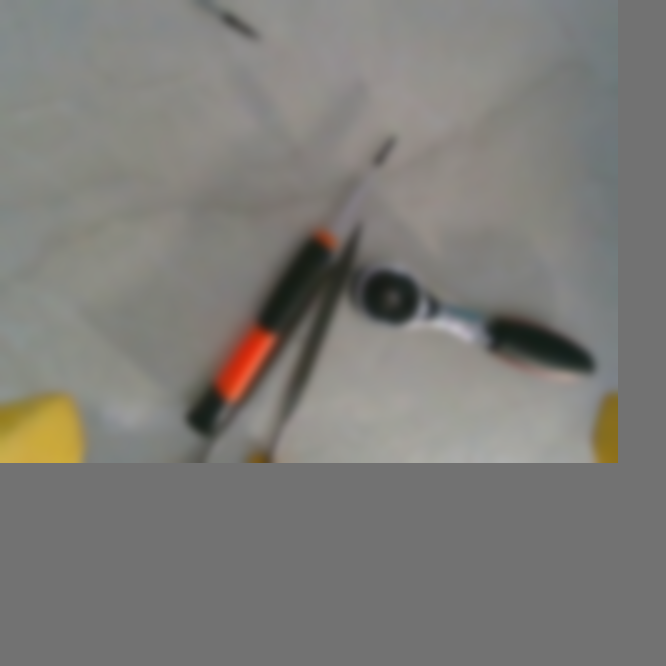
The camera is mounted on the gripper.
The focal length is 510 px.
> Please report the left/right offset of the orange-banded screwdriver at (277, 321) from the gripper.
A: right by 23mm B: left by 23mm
B
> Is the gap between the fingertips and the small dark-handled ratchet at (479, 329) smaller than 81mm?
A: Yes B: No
B
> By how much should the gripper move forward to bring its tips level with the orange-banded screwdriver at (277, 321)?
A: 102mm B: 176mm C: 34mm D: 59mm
A
